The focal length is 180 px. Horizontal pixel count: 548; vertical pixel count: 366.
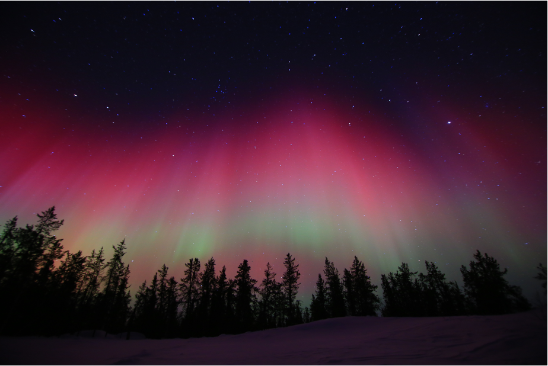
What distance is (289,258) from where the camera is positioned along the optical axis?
38469 millimetres

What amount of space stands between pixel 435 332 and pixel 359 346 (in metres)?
3.47

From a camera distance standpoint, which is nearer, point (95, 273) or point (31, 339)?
point (31, 339)

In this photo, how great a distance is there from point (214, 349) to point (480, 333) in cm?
1277

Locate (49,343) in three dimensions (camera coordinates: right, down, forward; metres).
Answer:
(-17.97, 12.84, 14.70)

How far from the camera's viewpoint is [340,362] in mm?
6074

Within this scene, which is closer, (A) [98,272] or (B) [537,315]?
(B) [537,315]

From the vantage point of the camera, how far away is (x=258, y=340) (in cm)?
1516

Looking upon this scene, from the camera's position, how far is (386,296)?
1607 inches

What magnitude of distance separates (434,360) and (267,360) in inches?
224

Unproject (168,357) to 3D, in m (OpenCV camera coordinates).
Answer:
(-4.85, 8.05, 8.46)

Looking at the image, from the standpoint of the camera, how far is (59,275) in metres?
27.6

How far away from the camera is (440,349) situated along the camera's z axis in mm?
5949

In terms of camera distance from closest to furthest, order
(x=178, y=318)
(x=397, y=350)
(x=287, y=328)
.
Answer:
(x=397, y=350) < (x=287, y=328) < (x=178, y=318)

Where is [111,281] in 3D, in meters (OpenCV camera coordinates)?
(-26.20, 15.80, 29.55)

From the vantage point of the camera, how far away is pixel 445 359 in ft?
16.4

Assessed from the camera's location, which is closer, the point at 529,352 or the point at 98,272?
the point at 529,352

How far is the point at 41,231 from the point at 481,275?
60.0 metres

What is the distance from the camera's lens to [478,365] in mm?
4309

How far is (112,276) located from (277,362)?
35752 mm

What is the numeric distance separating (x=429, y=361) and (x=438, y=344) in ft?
7.49

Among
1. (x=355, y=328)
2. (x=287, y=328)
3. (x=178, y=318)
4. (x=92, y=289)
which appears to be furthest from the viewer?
(x=178, y=318)

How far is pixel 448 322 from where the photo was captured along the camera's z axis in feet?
31.0
